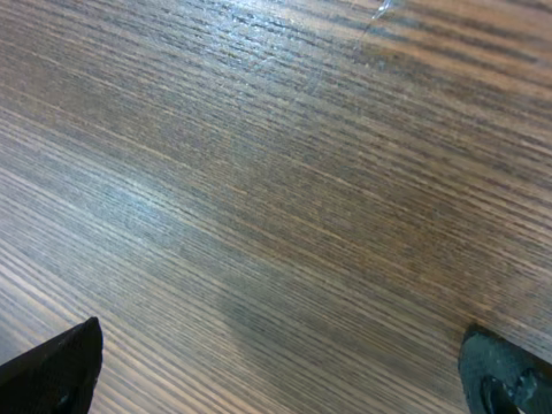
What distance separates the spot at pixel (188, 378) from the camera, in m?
Roughly 0.144 m.
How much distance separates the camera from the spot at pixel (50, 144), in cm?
Roughly 13.2 cm.
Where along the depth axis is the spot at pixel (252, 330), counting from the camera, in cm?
Roughly 12.3 cm.
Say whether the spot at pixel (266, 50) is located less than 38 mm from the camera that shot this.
No.
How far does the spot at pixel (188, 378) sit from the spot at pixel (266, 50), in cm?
Roughly 12.2 cm.
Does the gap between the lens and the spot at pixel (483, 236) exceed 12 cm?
No.
